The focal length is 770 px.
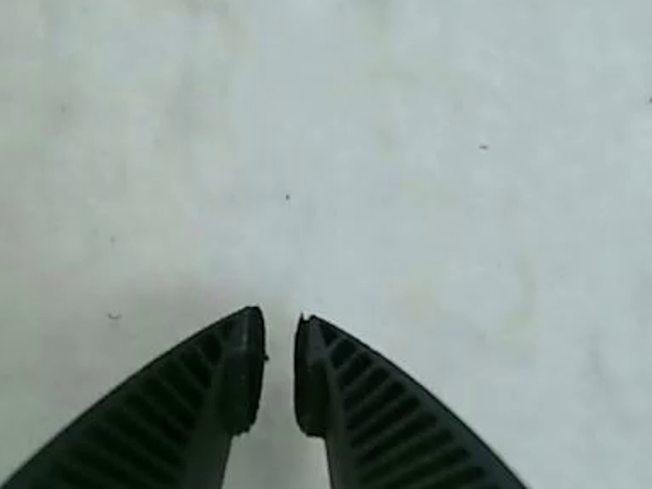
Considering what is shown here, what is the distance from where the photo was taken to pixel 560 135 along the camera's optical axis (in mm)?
166

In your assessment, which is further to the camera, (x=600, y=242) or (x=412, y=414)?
(x=600, y=242)

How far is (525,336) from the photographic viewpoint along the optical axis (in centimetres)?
16.1

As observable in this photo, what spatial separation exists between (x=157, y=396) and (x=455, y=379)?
7.0cm

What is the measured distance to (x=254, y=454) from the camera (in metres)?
0.157

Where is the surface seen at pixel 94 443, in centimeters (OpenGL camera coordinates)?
(-3.1, -2.6, -10.1)

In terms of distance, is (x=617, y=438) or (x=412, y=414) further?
(x=617, y=438)

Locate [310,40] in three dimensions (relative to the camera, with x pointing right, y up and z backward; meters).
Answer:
(-0.003, 0.045, -0.167)

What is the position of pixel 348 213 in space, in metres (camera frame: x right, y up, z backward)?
(0.005, 0.007, -0.163)

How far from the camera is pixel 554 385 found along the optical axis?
0.526ft

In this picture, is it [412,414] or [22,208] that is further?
[22,208]

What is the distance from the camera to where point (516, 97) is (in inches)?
6.58

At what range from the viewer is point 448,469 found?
99 mm

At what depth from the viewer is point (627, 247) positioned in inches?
6.45

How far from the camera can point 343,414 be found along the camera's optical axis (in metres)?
0.111

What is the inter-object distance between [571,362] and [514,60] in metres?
0.066

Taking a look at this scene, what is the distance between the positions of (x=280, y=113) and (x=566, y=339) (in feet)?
0.253

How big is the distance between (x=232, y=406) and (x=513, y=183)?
7.9 cm

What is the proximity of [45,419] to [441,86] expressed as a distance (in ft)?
0.358

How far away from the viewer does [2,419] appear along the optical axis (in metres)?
0.157
